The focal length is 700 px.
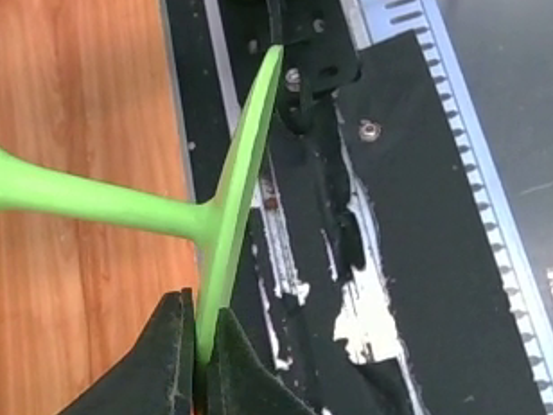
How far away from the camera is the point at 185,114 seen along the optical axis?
0.420 meters

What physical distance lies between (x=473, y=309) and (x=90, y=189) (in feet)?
0.795

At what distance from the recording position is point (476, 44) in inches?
15.32

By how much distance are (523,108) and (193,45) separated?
0.641 ft

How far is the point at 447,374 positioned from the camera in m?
0.330

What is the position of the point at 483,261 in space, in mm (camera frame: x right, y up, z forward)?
(98, -26, 345)

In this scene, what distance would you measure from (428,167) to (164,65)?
17.2cm

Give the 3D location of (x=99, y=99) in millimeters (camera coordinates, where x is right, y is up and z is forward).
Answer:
(-111, 67, 431)

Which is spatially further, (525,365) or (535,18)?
(535,18)

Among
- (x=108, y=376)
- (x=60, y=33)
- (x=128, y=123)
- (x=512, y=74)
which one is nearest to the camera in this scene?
(x=108, y=376)

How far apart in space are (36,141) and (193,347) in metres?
0.352

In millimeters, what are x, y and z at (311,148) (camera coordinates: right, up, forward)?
(18, 32, 389)

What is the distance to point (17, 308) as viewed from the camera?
0.391m

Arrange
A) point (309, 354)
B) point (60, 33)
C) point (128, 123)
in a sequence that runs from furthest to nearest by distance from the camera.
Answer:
point (60, 33) → point (128, 123) → point (309, 354)

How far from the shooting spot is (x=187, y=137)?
413mm

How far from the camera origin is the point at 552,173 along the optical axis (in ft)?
1.163

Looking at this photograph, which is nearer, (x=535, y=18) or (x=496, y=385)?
(x=496, y=385)

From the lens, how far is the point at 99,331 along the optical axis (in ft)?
1.231

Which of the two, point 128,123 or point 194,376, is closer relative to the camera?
point 194,376

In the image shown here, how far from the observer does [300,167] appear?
15.22 inches

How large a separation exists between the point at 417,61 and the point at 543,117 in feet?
0.233

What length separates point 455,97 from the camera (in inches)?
14.97

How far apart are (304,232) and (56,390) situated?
0.159 m
